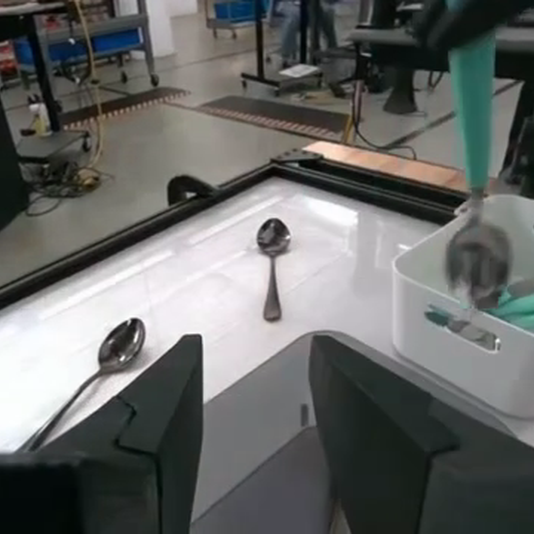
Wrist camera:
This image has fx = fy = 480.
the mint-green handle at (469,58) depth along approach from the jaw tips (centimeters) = 15.2
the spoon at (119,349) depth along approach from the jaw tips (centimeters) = 27.8
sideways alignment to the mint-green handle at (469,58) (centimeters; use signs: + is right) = 11.1
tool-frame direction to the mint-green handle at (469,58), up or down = up
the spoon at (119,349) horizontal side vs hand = left
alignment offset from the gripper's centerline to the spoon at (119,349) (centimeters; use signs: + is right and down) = (-9.5, 15.4)
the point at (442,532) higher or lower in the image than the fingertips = lower
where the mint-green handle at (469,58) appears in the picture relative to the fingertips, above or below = above
